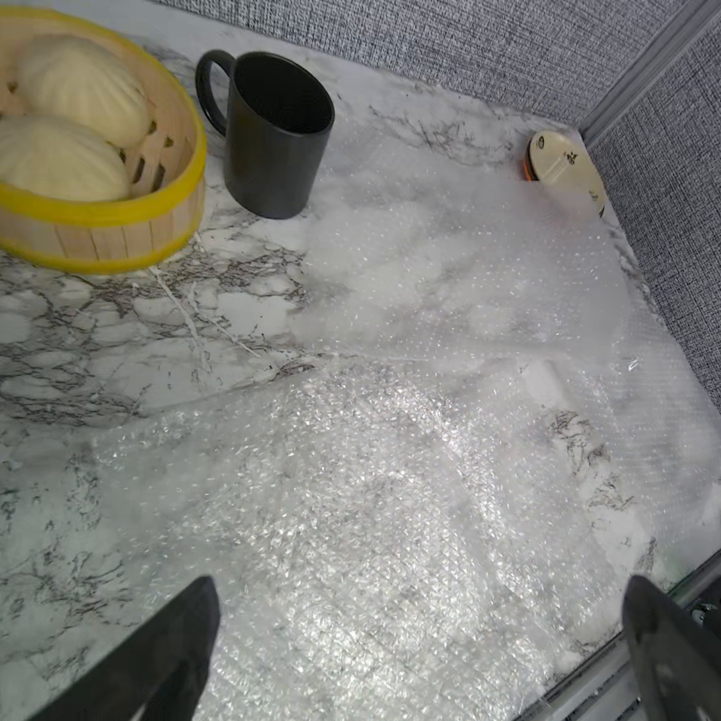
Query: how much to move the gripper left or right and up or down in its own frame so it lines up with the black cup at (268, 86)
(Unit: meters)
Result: It's 0.124 m left and 0.135 m up in the gripper's frame.
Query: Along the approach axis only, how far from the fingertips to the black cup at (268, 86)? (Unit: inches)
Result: 14.0 in from the fingertips.
